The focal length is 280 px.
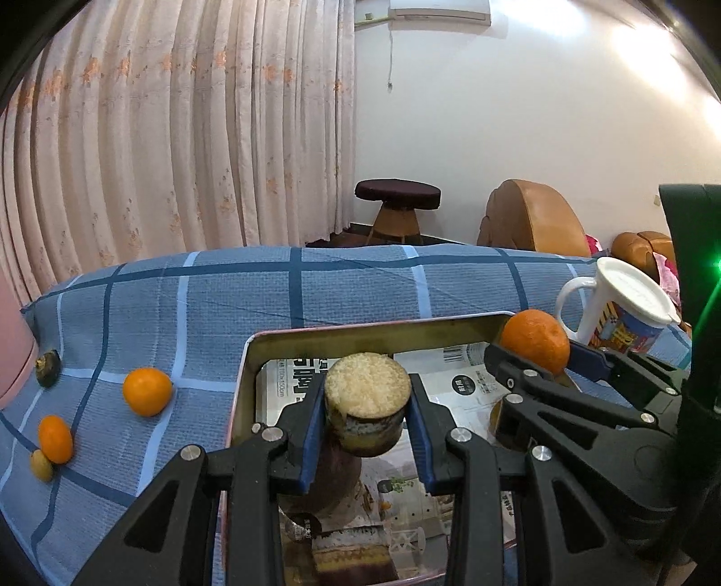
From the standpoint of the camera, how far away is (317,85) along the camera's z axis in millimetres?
1434

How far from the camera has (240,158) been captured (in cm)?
110.6

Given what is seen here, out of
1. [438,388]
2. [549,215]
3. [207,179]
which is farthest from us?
[207,179]

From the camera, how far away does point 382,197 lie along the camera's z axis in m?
1.777

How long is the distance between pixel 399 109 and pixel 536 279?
2323mm

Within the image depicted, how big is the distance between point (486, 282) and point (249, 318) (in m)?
0.213

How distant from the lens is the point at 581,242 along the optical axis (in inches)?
33.07

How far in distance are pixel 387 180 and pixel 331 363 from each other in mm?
2144

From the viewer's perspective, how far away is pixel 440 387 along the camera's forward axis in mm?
196

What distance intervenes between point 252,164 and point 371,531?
1.526 m

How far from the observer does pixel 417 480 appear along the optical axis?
0.137m

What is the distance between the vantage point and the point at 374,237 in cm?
205.9

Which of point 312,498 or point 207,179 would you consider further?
point 207,179

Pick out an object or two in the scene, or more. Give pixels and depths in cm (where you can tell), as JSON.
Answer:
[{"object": "short cut cylinder", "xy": [367, 398], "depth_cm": 9.8}, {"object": "small yellowish fruit", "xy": [42, 465]}, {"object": "counter", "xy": [360, 288], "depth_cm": 23.0}, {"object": "tin tray", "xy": [360, 331], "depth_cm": 18.8}]

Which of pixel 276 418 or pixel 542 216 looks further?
pixel 542 216

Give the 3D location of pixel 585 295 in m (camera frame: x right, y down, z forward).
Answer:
(0.266, -0.019, 0.253)

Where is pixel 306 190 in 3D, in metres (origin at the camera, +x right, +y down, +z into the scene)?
(-0.400, -0.843, 1.797)

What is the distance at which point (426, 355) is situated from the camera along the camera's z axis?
21.2 cm
